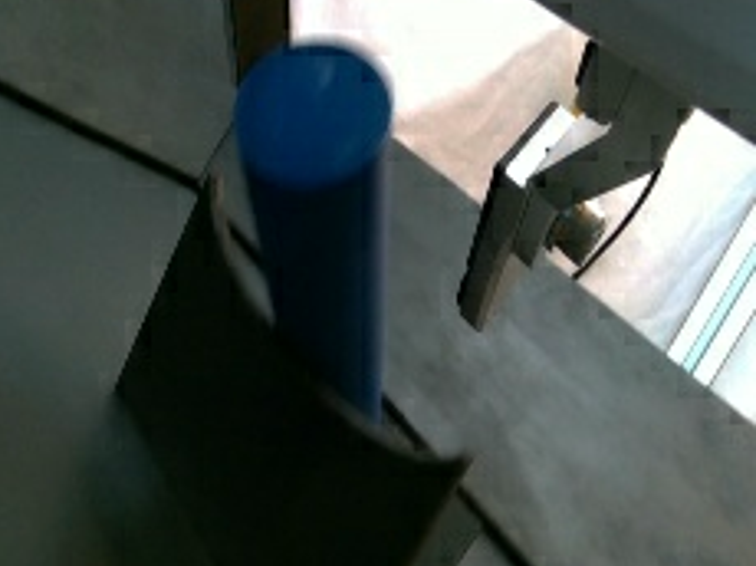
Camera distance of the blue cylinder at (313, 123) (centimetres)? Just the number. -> 12.7
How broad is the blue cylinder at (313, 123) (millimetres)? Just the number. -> 33
